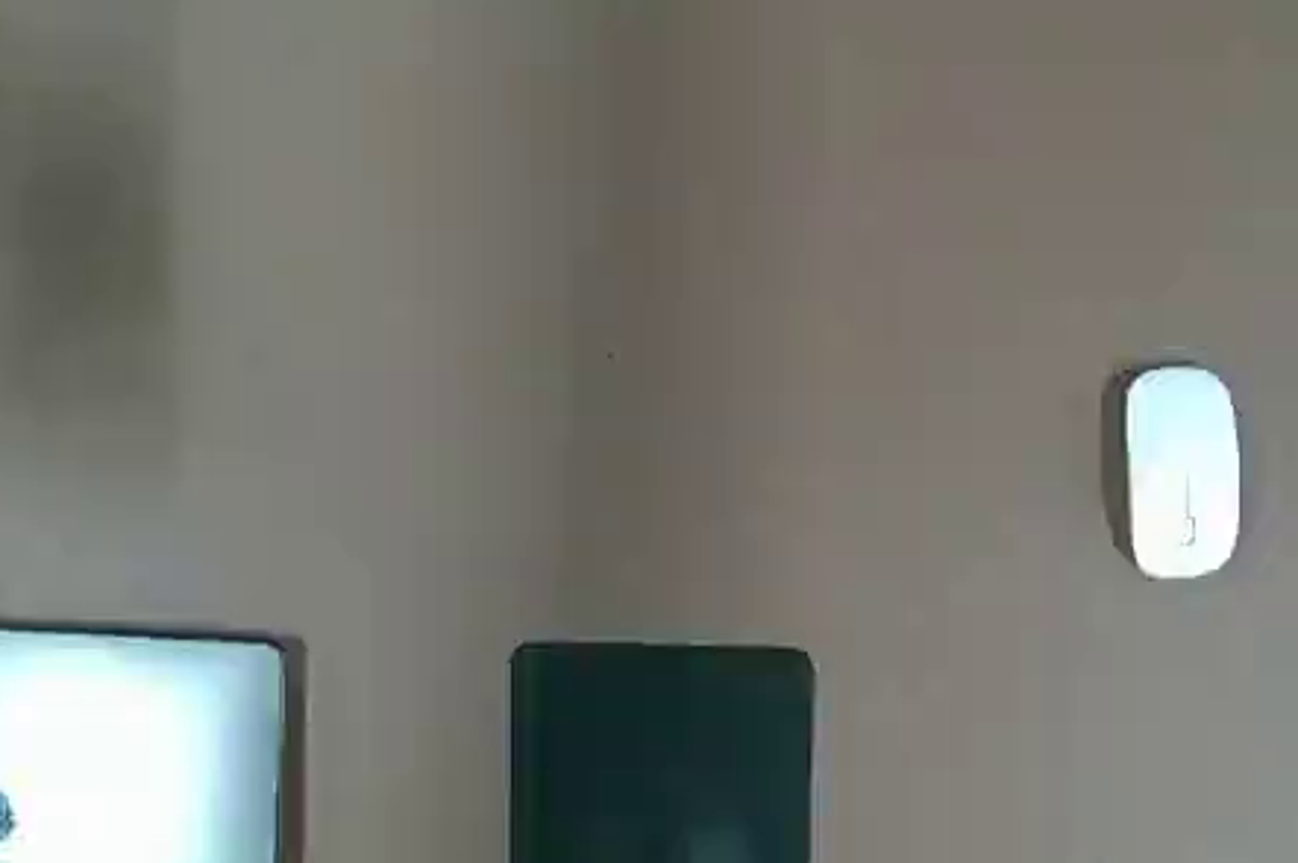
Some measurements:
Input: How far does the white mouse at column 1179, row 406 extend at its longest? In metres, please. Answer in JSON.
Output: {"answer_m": 0.11}
